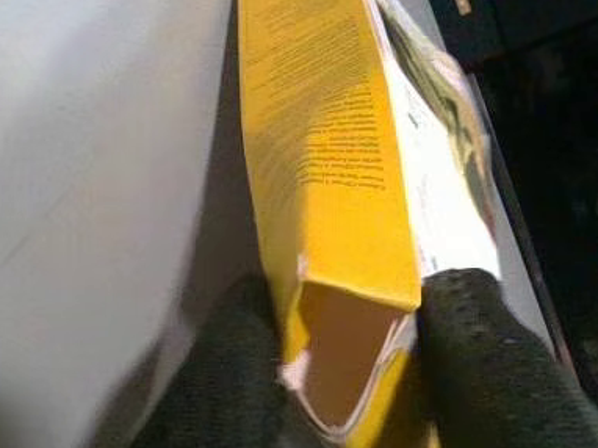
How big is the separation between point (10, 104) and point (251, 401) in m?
0.062

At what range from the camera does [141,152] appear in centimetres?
12.1

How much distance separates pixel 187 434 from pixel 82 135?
63 millimetres

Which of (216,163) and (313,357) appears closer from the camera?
(313,357)

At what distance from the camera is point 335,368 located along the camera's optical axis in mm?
84

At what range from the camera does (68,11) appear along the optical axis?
11.7cm

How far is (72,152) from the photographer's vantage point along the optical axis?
106 millimetres

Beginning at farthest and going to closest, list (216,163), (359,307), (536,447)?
(216,163), (359,307), (536,447)

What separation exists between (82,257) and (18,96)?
2.7 centimetres

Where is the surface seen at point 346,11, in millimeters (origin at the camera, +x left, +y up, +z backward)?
(-11, 49, -152)

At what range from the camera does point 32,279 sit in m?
0.091

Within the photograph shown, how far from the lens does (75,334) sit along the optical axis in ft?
0.307

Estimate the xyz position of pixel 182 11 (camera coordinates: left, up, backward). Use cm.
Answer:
(2.8, 5.0, -15.4)

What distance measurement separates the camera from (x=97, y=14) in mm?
125

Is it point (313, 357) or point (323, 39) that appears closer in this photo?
point (313, 357)

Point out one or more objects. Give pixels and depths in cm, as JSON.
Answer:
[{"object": "packet", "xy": [329, 119], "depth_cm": 12.2}]

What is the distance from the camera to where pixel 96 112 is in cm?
11.4

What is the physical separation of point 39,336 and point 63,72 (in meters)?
0.048
